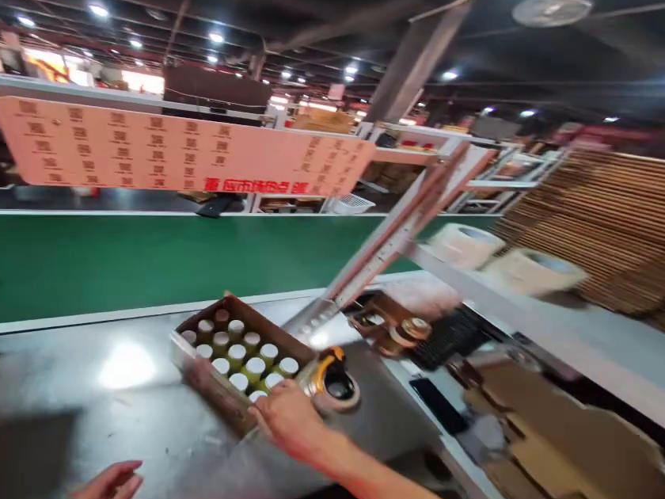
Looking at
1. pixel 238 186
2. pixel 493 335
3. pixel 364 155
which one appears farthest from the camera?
pixel 493 335

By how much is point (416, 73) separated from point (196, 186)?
3.946 meters

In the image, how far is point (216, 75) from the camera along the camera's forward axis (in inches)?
38.10

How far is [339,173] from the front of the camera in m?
0.552

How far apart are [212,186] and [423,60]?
3.923 m

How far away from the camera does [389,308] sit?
118.8 cm

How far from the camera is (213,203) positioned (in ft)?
5.386

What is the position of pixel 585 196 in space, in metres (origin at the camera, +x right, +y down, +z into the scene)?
(0.545, -0.169, 0.797)

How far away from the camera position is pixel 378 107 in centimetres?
372.6

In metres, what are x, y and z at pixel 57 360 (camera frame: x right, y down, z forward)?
(-0.762, 0.432, 0.525)

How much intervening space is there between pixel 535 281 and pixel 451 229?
210 millimetres

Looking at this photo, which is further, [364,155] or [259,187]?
[364,155]

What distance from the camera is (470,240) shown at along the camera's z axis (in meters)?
0.787

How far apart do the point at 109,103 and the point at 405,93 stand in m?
3.486

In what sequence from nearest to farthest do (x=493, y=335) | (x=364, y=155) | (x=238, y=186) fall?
1. (x=238, y=186)
2. (x=364, y=155)
3. (x=493, y=335)

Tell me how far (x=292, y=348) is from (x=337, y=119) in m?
1.579

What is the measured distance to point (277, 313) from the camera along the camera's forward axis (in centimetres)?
102.8

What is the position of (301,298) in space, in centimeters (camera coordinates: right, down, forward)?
(-14.0, 27.4, 110.5)

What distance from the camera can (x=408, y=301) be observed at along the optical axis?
1.139 m

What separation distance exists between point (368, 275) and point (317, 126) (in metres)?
1.164

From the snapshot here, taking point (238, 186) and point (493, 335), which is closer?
point (238, 186)

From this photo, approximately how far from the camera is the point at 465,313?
1.452 metres
